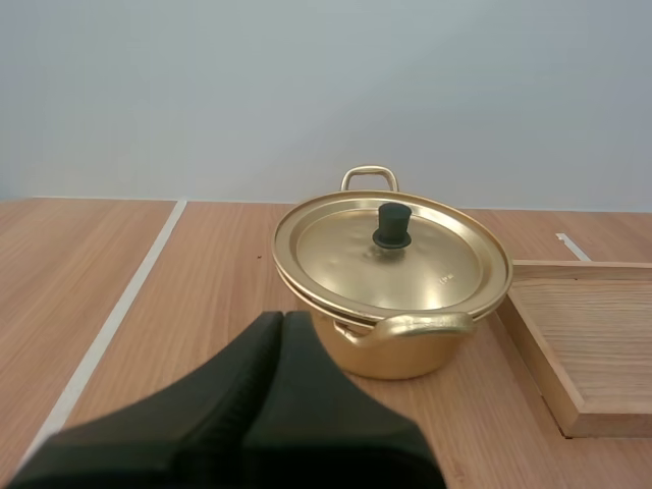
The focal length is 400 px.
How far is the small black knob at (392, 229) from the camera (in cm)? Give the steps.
Actual size ≈ 3.2 cm
Edge pixels: (392, 203), (392, 249)
Apparent size = 249 − 203 = 46 px
Distance from the camera = focal length × actual size ÷ apparent size = 400 × 3.2 ÷ 46 = 27.8 cm
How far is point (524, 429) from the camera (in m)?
0.247
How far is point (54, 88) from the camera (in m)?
0.406
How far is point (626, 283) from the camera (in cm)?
36.9
